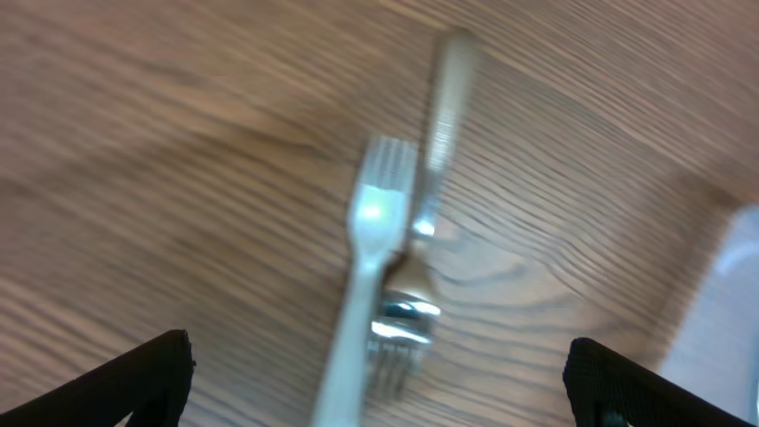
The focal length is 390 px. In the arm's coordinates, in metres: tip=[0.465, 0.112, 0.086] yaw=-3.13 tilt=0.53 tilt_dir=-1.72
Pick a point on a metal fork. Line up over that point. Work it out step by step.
Metal fork: pixel (401, 338)
Where the gripper would land: (360, 296)
Gap right in the image ≈ 0.020 m
Gap up in the image ≈ -0.021 m
Image right, in the arm's axes = (cos(yaw), sin(yaw)) = (cos(-3.13), sin(-3.13)) = (-1.000, -0.012)
Image up, in the arm's axes = (-sin(yaw), cos(yaw)) = (0.012, -1.000)
Move = gap right * image right + gap up * image up = 0.020 * (-1.000, -0.012) + (-0.021) * (0.012, -1.000) = (-0.020, 0.021) m
New position = tip + move = (0.465, 0.112) + (-0.020, 0.021) = (0.445, 0.133) m
Length of the move = sqrt((-0.020)^2 + 0.021^2) = 0.029 m
Lined up already (within 0.02 m)? 0.029 >= 0.02, so no
